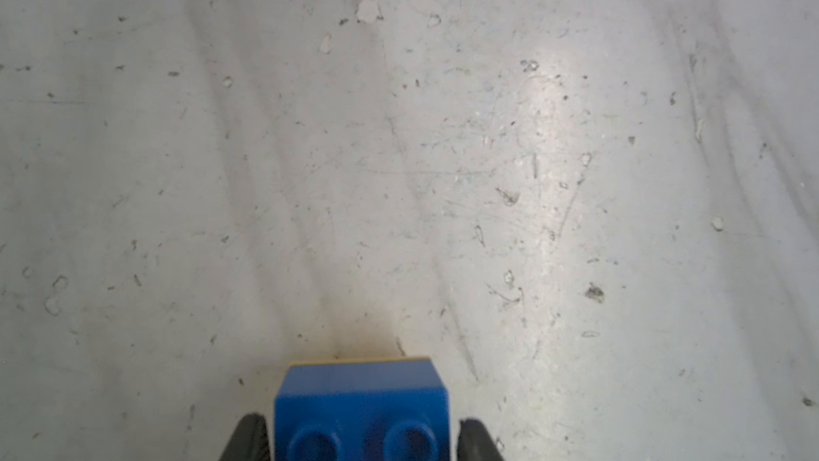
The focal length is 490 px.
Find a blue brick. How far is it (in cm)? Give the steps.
Location: (359, 415)
Endpoints: (274, 433), (449, 424)
Size in pixels = √((449 − 274)² + (433 − 424)²) = 175 px
Actual size ≈ 3.2 cm
Depth = focal length × actual size / size in pixels = 490 × 3.2 / 175 = 9.0 cm
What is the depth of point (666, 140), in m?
0.14
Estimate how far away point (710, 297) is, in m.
0.14
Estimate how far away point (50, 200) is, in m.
0.12
